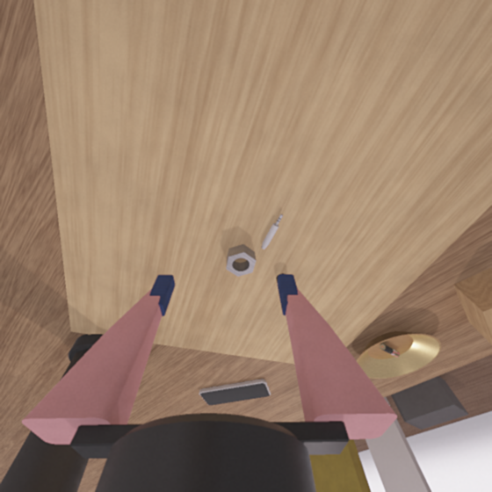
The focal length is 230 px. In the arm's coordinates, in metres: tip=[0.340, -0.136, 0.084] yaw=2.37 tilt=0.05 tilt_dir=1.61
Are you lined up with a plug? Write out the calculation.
Plug: at (271, 233)
Going straight down, the gripper lands at: (228, 207)
Gap right in the picture ≈ 0.048 m
Gap up in the picture ≈ -0.028 m
Picture right, in the arm's axes = (cos(yaw), sin(yaw)) = (cos(2.37), sin(2.37)) = (-0.717, 0.697)
Picture up, in the arm's axes = (-sin(yaw), cos(yaw)) = (-0.697, -0.717)
Move = gap right × picture right + gap up × picture up = 0.048 × (-0.717, 0.697) + (-0.028) × (-0.697, -0.717) = (-0.015, 0.054) m
Target = tip + move = (0.340, -0.136) + (-0.015, 0.054) = (0.325, -0.082) m
Length of the move = √((-0.015)² + 0.054²) = 0.056 m
Lined up (within 0.02 m)? 0.056 ≥ 0.02, so no
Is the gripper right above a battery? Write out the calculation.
Battery: at (389, 350)
Going straight down, the gripper lands at: (228, 207)
Gap right in the picture ≈ 0.275 m
Gap up in the picture ≈ -0.270 m
Picture right, in the arm's axes = (cos(yaw), sin(yaw)) = (cos(2.37), sin(2.37)) = (-0.717, 0.697)
Picture up, in the arm's axes = (-sin(yaw), cos(yaw)) = (-0.697, -0.717)
Move = gap right × picture right + gap up × picture up = 0.275 × (-0.717, 0.697) + (-0.270) × (-0.697, -0.717) = (-0.009, 0.385) m
Target = tip + move = (0.340, -0.136) + (-0.009, 0.385) = (0.331, 0.249) m
Length of the move = √((-0.009)² + 0.385²) = 0.385 m
Lined up (within 0.02 m)? 0.385 ≥ 0.02, so no
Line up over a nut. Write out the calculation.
Nut: at (243, 265)
Going straight down, the gripper lands at: (228, 207)
Gap right in the picture ≈ 0.017 m
Gap up in the picture ≈ -0.075 m
Picture right, in the arm's axes = (cos(yaw), sin(yaw)) = (cos(2.37), sin(2.37)) = (-0.717, 0.697)
Picture up, in the arm's axes = (-sin(yaw), cos(yaw)) = (-0.697, -0.717)
Move = gap right × picture right + gap up × picture up = 0.017 × (-0.717, 0.697) + (-0.075) × (-0.697, -0.717) = (0.040, 0.066) m
Target = tip + move = (0.340, -0.136) + (0.040, 0.066) = (0.380, -0.070) m
Length of the move = √(0.040² + 0.066²) = 0.077 m
Lined up before the move (within 0.02 m)? 0.077 ≥ 0.02, so no
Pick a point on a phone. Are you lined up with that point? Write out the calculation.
Phone: at (235, 392)
Going straight down, the gripper lands at: (228, 207)
Gap right in the picture ≈ 0.005 m
Gap up in the picture ≈ -0.417 m
Picture right, in the arm's axes = (cos(yaw), sin(yaw)) = (cos(2.37), sin(2.37)) = (-0.717, 0.697)
Picture up, in the arm's axes = (-sin(yaw), cos(yaw)) = (-0.697, -0.717)
Move = gap right × picture right + gap up × picture up = 0.005 × (-0.717, 0.697) + (-0.417) × (-0.697, -0.717) = (0.287, 0.302) m
Target = tip + move = (0.340, -0.136) + (0.287, 0.302) = (0.627, 0.166) m
Length of the move = √(0.287² + 0.302²) = 0.417 m
Lined up (within 0.02 m)? 0.417 ≥ 0.02, so no
